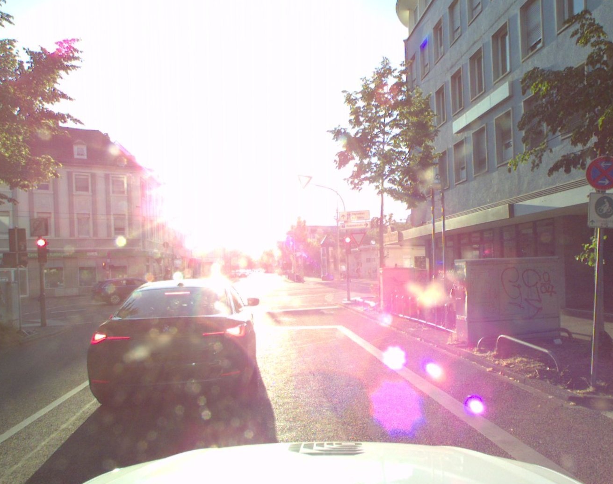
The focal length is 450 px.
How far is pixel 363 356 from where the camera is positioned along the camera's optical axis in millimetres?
7965

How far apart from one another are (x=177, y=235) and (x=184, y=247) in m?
4.03

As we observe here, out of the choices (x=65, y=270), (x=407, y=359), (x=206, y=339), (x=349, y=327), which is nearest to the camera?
(x=206, y=339)

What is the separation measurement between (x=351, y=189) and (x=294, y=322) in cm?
548

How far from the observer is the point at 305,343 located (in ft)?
30.6

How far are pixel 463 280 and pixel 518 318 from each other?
1.34 meters

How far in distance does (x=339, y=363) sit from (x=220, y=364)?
10.2 feet

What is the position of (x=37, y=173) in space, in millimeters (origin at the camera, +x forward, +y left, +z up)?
(10737, 6165, 1532)

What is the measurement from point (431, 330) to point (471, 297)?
2.05 meters

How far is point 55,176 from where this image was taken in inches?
425

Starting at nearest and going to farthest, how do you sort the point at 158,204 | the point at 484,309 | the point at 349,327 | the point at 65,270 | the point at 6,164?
the point at 484,309 < the point at 6,164 < the point at 349,327 < the point at 65,270 < the point at 158,204

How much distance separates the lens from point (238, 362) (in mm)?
4754

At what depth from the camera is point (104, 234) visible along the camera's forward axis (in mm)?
40516

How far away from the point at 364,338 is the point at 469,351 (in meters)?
2.82

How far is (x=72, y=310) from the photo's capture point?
2210cm

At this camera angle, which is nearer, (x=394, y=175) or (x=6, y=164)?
(x=6, y=164)

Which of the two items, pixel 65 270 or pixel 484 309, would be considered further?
pixel 65 270

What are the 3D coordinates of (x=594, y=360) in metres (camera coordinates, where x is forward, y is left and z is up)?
(6.16, -4.05, -1.65)

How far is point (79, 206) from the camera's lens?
3975cm

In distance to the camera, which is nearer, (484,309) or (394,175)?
(484,309)

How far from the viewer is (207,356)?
4.71 meters

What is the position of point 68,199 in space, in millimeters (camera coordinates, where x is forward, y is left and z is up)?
(39393, 20052, 3474)

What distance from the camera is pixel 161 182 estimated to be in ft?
182
